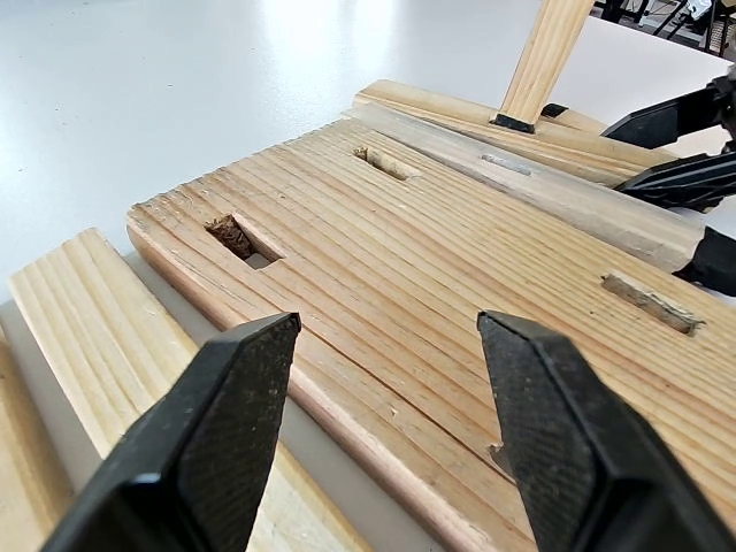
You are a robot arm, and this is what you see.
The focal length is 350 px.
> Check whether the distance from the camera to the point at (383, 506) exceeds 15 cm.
no
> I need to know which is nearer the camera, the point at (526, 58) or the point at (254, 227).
the point at (254, 227)
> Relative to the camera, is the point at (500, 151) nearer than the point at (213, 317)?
no
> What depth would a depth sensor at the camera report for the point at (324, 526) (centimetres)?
around 9.7 cm
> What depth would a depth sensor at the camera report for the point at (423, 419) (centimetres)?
around 10.9 cm
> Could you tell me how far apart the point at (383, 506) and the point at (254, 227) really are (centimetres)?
around 12.4 cm
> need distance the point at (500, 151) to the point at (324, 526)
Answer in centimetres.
around 22.0 cm
